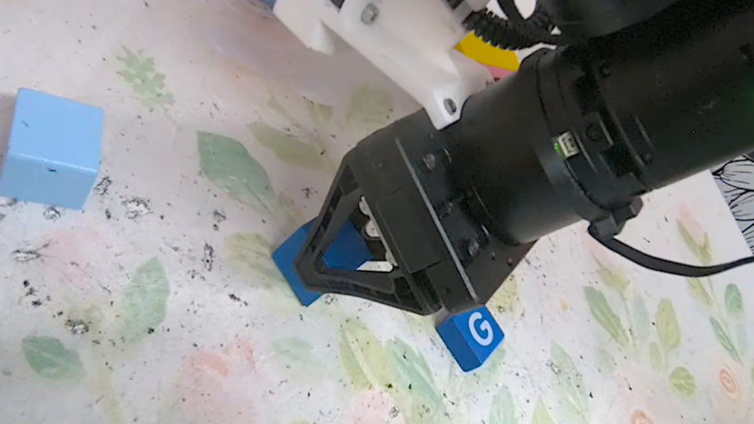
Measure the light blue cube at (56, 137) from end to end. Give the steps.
Physical size ≈ 3.9 cm
Endpoints: (43, 203), (65, 99)
Size in the image = √((65 - 43)² + (203 - 99)²) = 106 px
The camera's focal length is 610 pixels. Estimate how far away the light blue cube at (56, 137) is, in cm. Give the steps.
Depth = focal length × physical size / size in the image = 610 × 3.9 / 106 = 22.4 cm
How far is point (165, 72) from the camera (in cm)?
31.2
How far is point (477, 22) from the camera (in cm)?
22.8
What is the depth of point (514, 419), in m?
0.353
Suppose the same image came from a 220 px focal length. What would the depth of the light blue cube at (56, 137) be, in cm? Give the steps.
Depth = focal length × physical size / size in the image = 220 × 3.9 / 106 = 8.1 cm
